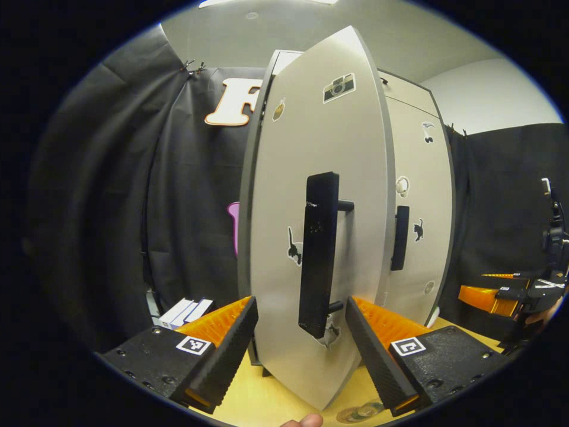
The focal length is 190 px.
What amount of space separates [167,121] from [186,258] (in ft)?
1.93

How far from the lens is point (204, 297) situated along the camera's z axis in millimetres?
617

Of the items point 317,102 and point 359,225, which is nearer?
point 359,225

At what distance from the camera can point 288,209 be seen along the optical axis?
0.23 metres

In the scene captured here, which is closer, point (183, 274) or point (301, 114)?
point (301, 114)

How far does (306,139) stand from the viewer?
0.21 meters

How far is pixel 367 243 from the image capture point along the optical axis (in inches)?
5.17

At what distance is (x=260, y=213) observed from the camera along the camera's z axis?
0.29 metres

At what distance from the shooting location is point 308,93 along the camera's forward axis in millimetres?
217

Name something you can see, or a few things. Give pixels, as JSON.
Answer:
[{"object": "plain white wall", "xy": [488, 95]}]

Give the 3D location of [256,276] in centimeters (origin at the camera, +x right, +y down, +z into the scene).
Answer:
(-4.8, 11.7, 29.4)

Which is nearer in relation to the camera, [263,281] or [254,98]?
[263,281]

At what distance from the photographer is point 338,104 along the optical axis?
0.17m

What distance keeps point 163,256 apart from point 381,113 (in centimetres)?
71.5

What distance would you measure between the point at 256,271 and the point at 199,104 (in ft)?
2.46

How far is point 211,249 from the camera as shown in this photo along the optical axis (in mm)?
621

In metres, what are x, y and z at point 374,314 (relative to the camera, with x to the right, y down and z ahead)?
(0.059, 0.078, 0.102)

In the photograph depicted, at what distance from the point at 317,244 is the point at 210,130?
678 mm
